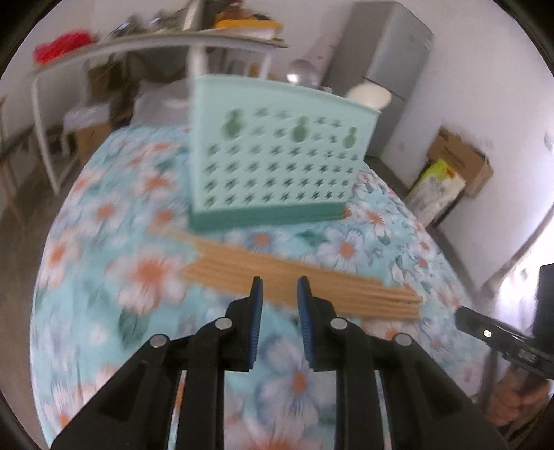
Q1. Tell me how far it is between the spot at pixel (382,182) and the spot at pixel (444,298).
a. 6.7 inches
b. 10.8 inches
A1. b

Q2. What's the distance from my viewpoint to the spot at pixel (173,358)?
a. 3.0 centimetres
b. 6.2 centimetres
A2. b

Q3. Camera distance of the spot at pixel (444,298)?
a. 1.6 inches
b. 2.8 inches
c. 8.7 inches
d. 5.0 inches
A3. c

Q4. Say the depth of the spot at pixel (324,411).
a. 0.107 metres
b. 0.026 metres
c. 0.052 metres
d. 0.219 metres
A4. a

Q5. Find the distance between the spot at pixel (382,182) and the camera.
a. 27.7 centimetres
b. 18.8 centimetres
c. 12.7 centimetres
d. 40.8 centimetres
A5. d

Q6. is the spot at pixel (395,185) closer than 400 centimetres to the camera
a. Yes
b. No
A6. a

